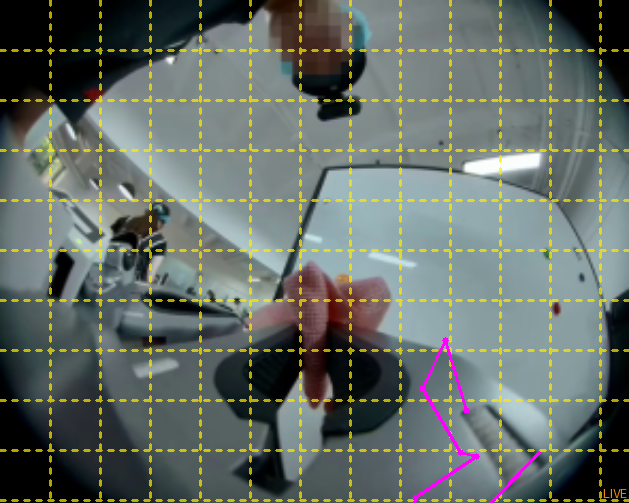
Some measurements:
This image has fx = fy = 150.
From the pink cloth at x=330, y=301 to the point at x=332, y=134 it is 2730 mm.
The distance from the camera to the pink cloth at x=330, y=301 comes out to 103 mm.
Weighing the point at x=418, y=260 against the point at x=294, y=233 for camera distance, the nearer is the point at x=418, y=260.
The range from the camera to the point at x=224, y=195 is 2270 mm.
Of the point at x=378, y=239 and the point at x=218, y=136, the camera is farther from the point at x=218, y=136.
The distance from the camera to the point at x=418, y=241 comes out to 301 mm.
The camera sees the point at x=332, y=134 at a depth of 2056 mm.
